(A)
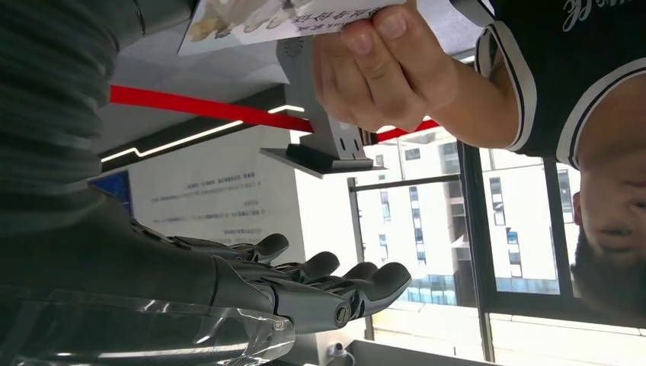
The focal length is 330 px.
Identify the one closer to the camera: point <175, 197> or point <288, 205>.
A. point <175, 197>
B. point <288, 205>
B
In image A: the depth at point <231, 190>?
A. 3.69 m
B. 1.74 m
A
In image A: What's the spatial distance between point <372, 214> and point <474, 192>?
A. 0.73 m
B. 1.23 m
B
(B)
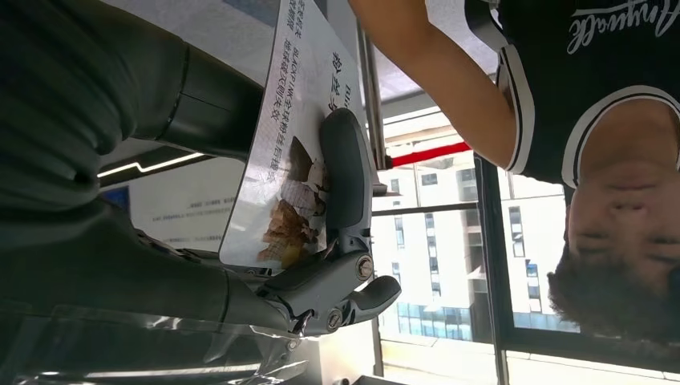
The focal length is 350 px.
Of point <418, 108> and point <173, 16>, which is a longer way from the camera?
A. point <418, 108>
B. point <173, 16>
A
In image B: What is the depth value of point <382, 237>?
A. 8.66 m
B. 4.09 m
B
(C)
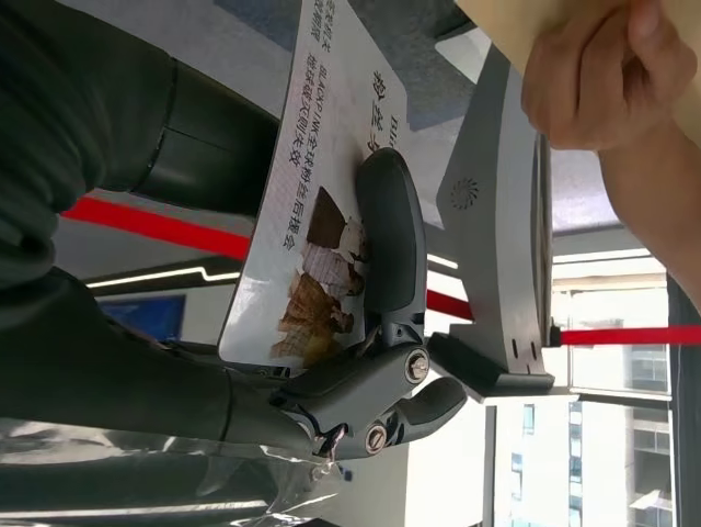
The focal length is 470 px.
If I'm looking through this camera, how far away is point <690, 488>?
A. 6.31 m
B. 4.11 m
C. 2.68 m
C
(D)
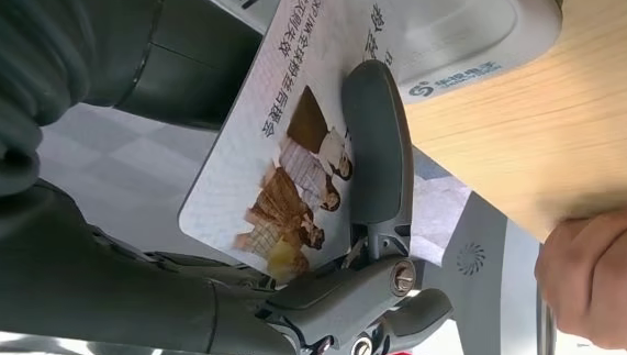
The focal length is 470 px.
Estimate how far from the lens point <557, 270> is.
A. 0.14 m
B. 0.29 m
B
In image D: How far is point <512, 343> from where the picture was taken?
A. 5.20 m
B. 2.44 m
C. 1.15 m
C
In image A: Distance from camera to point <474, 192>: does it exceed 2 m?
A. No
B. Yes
B
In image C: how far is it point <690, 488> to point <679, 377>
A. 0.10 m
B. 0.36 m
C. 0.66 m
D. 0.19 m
C
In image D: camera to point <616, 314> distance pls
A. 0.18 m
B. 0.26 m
B
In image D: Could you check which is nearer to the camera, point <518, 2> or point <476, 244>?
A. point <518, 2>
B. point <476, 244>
A
